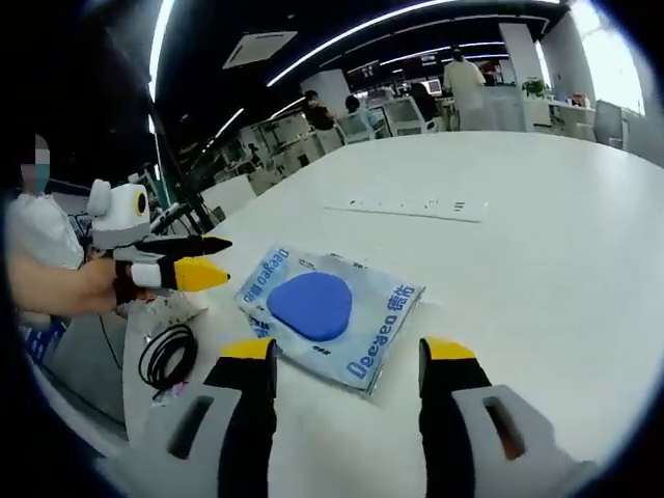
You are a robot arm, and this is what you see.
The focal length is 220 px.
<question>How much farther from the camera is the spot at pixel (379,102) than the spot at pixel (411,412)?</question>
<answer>Around 9.1 feet</answer>
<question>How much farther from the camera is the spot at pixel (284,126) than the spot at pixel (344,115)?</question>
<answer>Around 6.7 feet</answer>
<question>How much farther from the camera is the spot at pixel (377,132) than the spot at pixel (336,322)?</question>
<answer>Around 8.3 feet</answer>
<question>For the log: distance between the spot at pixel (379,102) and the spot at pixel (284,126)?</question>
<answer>Around 9.0 feet</answer>
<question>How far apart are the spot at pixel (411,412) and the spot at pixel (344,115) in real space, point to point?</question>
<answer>Around 10.3 feet</answer>
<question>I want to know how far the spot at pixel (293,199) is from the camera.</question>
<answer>Around 1.9 feet</answer>
